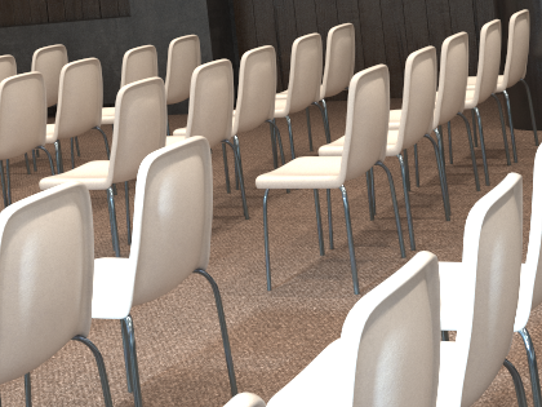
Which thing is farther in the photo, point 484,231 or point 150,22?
point 150,22

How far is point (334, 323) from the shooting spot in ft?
14.7

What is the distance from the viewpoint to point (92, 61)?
7.04 metres

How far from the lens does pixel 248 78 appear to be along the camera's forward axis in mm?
6313

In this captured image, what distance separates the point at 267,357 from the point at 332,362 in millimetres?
1466

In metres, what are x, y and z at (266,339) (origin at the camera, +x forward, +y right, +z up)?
(4.42, -0.01, -0.49)

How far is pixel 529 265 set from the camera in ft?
9.39

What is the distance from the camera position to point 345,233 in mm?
5767

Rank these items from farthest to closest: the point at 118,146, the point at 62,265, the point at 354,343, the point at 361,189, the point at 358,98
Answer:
the point at 361,189 → the point at 118,146 → the point at 358,98 → the point at 62,265 → the point at 354,343

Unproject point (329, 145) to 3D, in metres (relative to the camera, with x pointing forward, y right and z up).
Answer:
(5.51, 0.28, 0.28)

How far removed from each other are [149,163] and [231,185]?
3925 millimetres

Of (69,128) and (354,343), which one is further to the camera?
(69,128)

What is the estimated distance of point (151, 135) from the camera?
17.8 feet

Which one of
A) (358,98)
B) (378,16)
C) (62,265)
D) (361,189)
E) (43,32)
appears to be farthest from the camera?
(43,32)

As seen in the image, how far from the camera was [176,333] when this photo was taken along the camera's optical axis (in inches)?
181

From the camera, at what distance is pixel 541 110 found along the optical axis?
7740 millimetres

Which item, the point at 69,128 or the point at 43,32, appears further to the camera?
the point at 43,32

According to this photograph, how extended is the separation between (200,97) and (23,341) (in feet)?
9.78

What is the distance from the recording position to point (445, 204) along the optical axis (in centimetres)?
573

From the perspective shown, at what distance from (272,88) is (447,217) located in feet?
4.73

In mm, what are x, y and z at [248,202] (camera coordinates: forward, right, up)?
(6718, -129, 14)

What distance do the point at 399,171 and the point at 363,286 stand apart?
226 cm

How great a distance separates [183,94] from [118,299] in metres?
4.76
